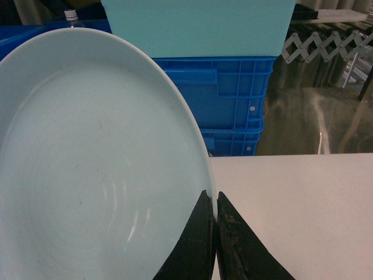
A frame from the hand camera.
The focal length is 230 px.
Of the blue tray at (x=227, y=90) and the spot at (x=56, y=83), is the latter farther from the camera? No.
Which of these two is further from the camera: the spot at (x=217, y=96), the spot at (x=74, y=139)? The spot at (x=217, y=96).
Does the spot at (x=11, y=235) lie beyond 200 millimetres of the camera? No.
how far past the spot at (x=12, y=228) is the spot at (x=56, y=10), depth-wise
(Unit: mm) About 1013 millimetres.
The blue tray at (x=227, y=90) to the spot at (x=12, y=228), how far (mm)? About 403 millimetres.
How far back from the lens is the spot at (x=312, y=263) (mm)? About 342 millimetres.
Between the spot at (x=217, y=96) and the spot at (x=312, y=263), how far is it (mm)? About 325 millimetres.
